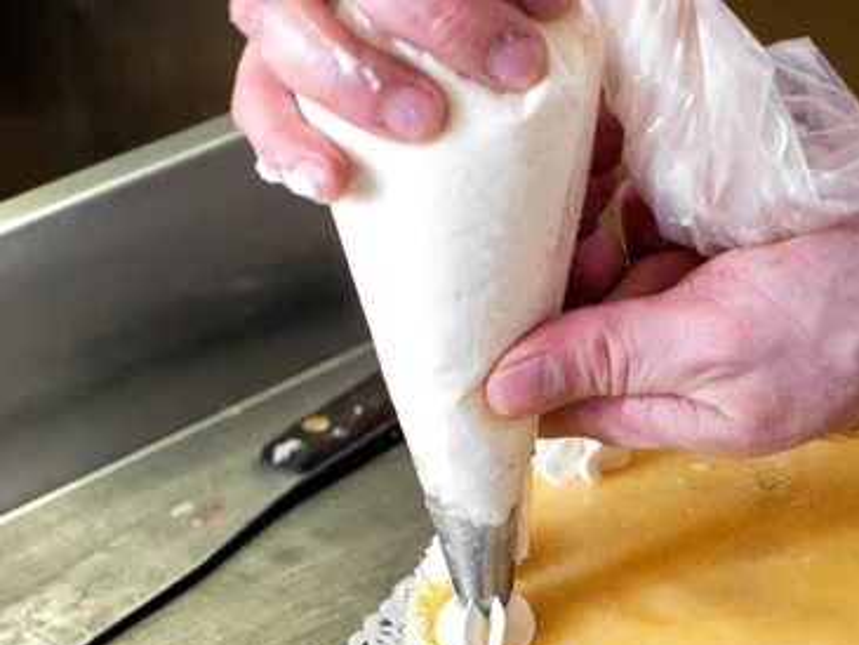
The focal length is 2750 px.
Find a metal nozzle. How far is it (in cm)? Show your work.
Location: (478, 556)
Edge pixels: (431, 502), (504, 601)
Span in the image = √((504 − 431)² + (601 − 502)²) = 123 px
True span ≈ 4.0 cm
Distance = focal length × true span ÷ span in the image = 2750 × 4.0 ÷ 123 = 89.4 cm
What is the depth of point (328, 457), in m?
1.110
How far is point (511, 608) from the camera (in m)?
0.905
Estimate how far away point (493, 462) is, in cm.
86.4
